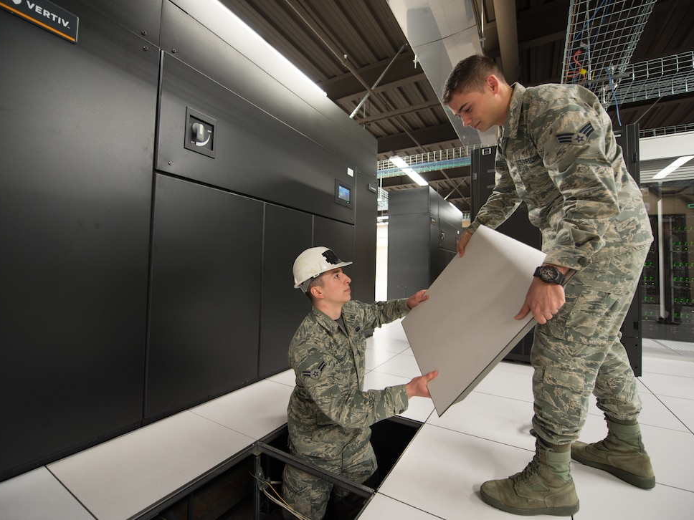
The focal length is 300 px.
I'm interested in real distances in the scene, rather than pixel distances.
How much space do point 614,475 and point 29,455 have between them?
2.11 metres

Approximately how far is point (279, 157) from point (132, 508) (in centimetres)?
194

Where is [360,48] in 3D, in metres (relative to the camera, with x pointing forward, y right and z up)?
(3.73, 0.17, 2.61)

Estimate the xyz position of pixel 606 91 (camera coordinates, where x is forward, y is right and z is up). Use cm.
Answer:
(321, 275, 179)

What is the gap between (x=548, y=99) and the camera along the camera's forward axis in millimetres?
949

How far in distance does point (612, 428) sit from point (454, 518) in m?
0.74

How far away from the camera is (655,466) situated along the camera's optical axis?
3.89 feet

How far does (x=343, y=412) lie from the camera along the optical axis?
0.96 m

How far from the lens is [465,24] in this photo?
8.08ft

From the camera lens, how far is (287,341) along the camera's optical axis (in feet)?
7.32

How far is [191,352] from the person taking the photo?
5.10ft

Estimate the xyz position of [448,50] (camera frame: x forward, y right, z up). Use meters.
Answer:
(2.77, 0.93, 1.92)

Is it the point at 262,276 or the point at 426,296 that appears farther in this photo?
the point at 262,276

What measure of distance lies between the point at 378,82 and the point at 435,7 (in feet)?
6.28

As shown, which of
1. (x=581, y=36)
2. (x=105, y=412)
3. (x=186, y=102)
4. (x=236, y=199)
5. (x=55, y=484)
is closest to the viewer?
(x=55, y=484)

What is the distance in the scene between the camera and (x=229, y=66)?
181 centimetres

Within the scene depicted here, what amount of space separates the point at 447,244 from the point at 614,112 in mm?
3350

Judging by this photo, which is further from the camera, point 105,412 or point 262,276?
point 262,276

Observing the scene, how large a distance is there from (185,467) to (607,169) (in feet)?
5.52

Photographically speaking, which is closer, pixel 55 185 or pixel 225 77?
pixel 55 185

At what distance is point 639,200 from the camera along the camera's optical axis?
3.38ft

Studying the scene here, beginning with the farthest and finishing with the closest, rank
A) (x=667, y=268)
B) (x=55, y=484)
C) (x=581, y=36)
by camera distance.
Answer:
1. (x=667, y=268)
2. (x=581, y=36)
3. (x=55, y=484)

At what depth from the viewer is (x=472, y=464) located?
3.89 feet
